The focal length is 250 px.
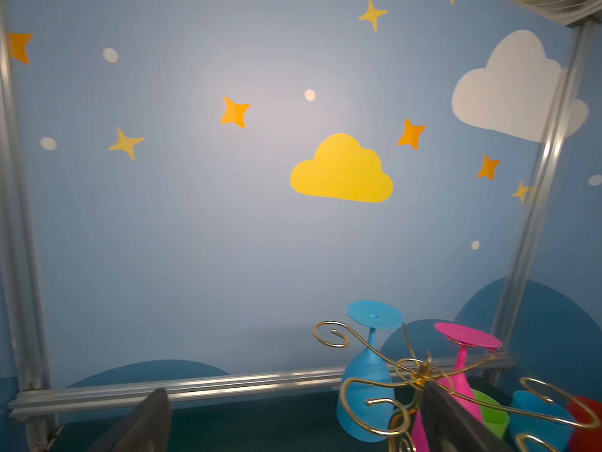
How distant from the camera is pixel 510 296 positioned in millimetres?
765

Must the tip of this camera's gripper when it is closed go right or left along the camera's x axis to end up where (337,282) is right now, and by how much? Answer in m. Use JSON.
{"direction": "right", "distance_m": 0.093}

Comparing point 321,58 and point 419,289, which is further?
point 419,289

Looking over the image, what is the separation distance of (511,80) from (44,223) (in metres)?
1.04

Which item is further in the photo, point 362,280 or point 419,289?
point 419,289

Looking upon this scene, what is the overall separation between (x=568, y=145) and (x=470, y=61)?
13.67 inches

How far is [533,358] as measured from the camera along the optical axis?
70.8cm

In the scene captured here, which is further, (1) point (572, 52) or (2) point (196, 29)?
(1) point (572, 52)

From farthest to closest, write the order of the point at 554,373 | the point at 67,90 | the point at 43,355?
the point at 554,373 → the point at 43,355 → the point at 67,90

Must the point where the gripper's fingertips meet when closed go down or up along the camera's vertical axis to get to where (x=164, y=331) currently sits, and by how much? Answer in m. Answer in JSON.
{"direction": "down", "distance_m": 0.151}

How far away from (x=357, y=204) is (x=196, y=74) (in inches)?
15.63

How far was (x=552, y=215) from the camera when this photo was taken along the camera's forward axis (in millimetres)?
710

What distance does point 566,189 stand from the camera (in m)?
0.69

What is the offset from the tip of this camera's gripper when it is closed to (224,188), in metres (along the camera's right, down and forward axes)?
(-0.150, -0.125, 0.418)

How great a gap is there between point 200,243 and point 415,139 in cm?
52.9

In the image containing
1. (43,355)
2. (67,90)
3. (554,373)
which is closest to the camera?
(67,90)

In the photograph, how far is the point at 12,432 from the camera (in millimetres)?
395

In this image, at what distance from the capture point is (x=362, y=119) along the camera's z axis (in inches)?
22.50

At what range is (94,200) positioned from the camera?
44.9cm

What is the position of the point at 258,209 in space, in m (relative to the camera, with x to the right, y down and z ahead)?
(-0.090, -0.029, 0.533)

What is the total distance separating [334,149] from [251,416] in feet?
1.86

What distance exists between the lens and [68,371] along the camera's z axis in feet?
1.55

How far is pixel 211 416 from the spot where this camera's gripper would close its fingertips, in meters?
0.56

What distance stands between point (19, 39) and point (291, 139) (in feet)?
1.43

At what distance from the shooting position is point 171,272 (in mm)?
501

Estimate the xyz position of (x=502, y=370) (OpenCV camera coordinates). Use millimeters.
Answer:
(626, 419, 770)

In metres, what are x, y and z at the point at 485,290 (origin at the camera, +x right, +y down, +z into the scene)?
(0.553, 0.183, 0.763)
